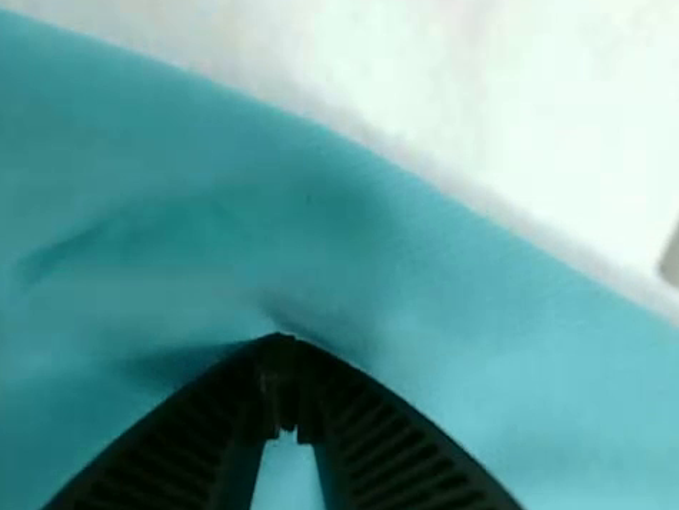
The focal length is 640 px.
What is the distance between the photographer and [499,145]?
0.465ft

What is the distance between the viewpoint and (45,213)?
130 mm

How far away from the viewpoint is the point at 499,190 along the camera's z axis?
144mm

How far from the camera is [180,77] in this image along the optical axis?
0.13 m

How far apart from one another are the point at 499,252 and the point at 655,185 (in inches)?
1.54

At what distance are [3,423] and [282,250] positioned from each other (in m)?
0.07

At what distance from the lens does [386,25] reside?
13.4 centimetres

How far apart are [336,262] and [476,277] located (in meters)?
0.03

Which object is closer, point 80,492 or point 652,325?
point 80,492

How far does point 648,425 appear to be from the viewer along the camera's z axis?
15.4cm

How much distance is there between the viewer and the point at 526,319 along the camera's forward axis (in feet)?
0.48

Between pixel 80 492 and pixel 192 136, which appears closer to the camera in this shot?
pixel 80 492

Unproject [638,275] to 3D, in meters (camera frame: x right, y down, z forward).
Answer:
(0.069, 0.005, 0.151)

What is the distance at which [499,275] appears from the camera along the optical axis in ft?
0.47

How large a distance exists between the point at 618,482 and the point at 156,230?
12.4 centimetres

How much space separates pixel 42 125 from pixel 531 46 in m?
0.10

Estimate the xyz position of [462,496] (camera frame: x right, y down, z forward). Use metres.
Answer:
(0.017, 0.033, 0.089)

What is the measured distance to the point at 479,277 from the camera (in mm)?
142

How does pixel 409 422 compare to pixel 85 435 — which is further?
pixel 85 435

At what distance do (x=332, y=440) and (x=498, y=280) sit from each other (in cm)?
5.9

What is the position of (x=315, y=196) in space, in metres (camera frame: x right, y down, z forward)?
(-0.005, -0.012, 0.134)
